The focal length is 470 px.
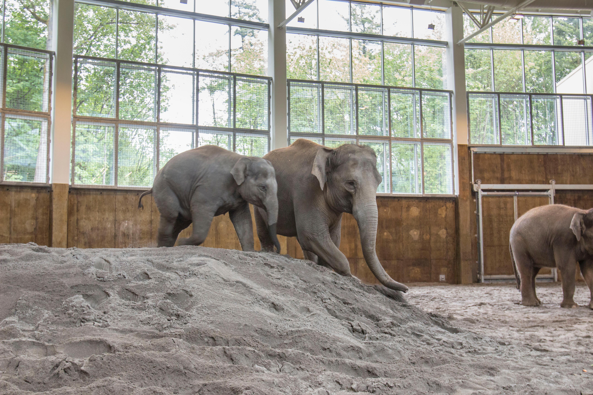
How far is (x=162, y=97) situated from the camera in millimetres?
12367

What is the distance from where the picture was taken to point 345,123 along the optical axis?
13922 millimetres

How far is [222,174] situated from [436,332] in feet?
12.1

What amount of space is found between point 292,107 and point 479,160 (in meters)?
5.94

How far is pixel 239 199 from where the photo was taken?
6.94m

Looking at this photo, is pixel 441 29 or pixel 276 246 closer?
pixel 276 246

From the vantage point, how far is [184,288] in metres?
3.74

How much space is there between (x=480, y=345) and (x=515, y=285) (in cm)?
984

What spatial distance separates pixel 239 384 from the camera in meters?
2.57

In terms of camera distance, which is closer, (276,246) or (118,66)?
(276,246)

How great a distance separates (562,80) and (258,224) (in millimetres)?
13041

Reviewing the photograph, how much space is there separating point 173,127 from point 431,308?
802cm

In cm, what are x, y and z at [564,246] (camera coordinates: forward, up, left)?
(796, -83, -453)

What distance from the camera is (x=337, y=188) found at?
245 inches

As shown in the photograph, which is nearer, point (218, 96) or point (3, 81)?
point (3, 81)

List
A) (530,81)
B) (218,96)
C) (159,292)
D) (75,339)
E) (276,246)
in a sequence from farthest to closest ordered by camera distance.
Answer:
(530,81)
(218,96)
(276,246)
(159,292)
(75,339)

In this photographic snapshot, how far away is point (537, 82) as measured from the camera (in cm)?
1542

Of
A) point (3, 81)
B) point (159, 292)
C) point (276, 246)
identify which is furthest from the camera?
point (3, 81)

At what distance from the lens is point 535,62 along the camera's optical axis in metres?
15.5

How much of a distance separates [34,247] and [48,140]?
7.48 meters

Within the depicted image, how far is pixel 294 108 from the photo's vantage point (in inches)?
534

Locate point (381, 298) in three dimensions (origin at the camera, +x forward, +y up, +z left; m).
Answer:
(5.29, -1.13, -0.95)

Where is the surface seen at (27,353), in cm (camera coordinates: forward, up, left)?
(268, -89, 153)
